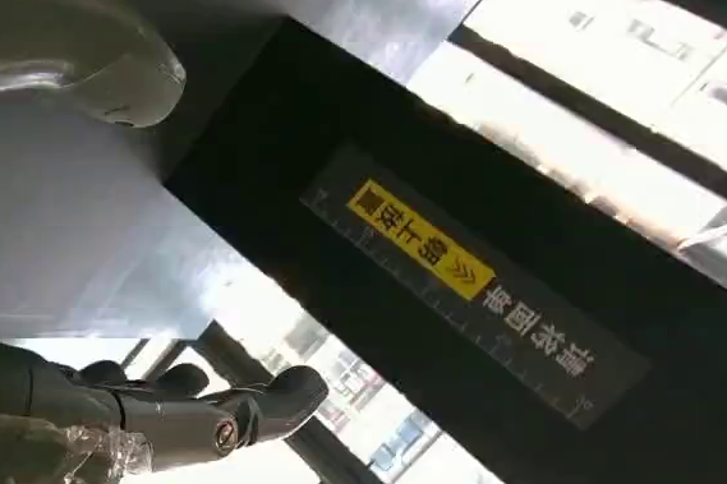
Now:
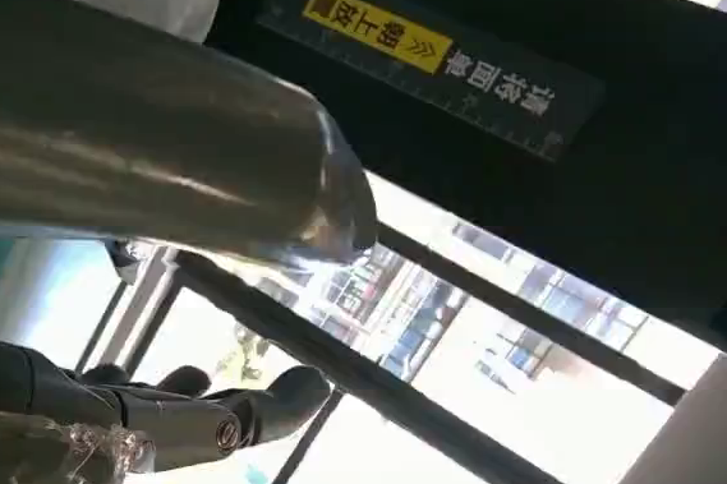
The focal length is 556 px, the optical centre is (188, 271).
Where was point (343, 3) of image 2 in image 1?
[390, 205]
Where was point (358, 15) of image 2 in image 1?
[403, 222]
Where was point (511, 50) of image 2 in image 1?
[555, 301]
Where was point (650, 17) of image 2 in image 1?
[706, 309]
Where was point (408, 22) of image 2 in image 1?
[452, 242]
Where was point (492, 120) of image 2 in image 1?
[522, 366]
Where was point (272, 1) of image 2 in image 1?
[319, 184]
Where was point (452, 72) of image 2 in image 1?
[490, 306]
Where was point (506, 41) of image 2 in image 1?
[551, 290]
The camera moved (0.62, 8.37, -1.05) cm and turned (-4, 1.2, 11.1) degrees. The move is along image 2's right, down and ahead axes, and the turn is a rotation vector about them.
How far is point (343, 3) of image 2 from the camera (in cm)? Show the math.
Match in image 1: (390, 205)
Lens distortion: small
Without the rotation = (390, 205) rotated by (4, -1.2, -11.1) degrees = (359, 129)
Disparity in y = 129 - 3 = 126 px
Pixels from centre = 129 - 271 = -142 px
Depth = (focal length * move down - pixels from centre * move ahead) / disparity = (556 * 8.37 - (-142) * (-1.05)) / 126 = (4653.72 - 149.1) / 126 = 4504.62 / 126 = 35.8 cm
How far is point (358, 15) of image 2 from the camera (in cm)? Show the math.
Match in image 1: (403, 222)
Lens distortion: small
Without the rotation = (403, 222) rotated by (4, -1.2, -11.1) degrees = (375, 144)
Disparity in y = 144 - 15 = 129 px
Pixels from centre = 144 - 271 = -127 px
Depth = (focal length * move down - pixels from centre * move ahead) / disparity = (556 * 8.37 - (-127) * (-1.05)) / 129 = (4653.72 - 133.35) / 129 = 4520.37 / 129 = 35.0 cm
